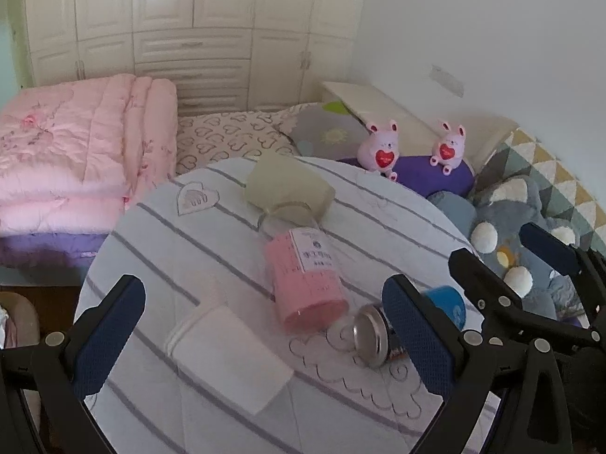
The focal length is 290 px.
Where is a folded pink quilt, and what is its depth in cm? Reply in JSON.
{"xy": [49, 163], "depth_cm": 66.3}
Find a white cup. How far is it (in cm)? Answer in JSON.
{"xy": [229, 356], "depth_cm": 19.2}
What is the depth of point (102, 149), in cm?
78.1
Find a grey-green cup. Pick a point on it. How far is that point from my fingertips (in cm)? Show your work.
Where the fingertips would meet: pixel (260, 269), depth ≈ 13.1 cm
Grey-green cup: pixel (289, 186), depth ≈ 34.5 cm
Ahead = object depth - fingertip depth = 34.5 - 13.1 = 21.4 cm
Right of the fingertips ≈ 3.4 cm
Down from the fingertips ≈ -4.5 cm
Total distance = sqrt(ahead^2 + right^2 + down^2) = sqrt(21.4^2 + 3.4^2 + (-4.5)^2) = 22.1 cm
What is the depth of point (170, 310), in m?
0.265
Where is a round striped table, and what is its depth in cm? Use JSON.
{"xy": [184, 237], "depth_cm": 34.1}
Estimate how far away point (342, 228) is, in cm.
38.1
